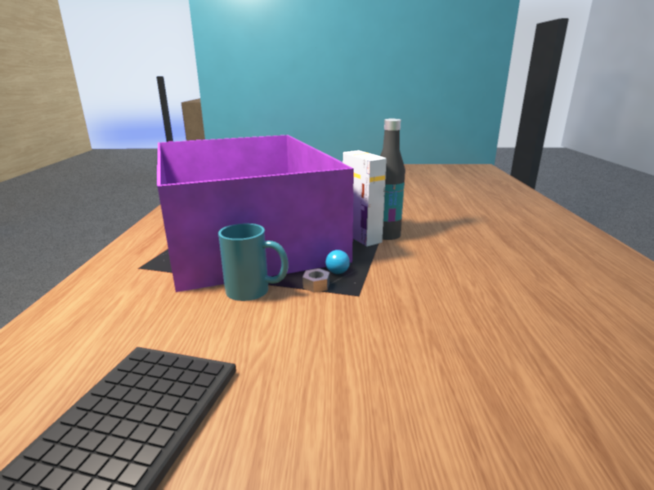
* **line length point [357, 183] to the mug at pixel [248, 261]:** 29.4 cm
* **distance the ball at pixel [338, 261] to the box at pixel [367, 196]:** 16.0 cm
* **z offset point [357, 183] from the mug at pixel [248, 261]:** 19.1 cm
* **camera range to the box at pixel [367, 196]:** 76.3 cm
* **depth reading for the bottle at pixel [392, 180]:** 78.2 cm
* **the bottle at pixel [392, 180] to point [427, 213] dist:** 23.7 cm
* **the ball at pixel [338, 261] z distance from camera:** 67.1 cm
* **d_depth(point [427, 213], point [511, 268]):** 27.1 cm
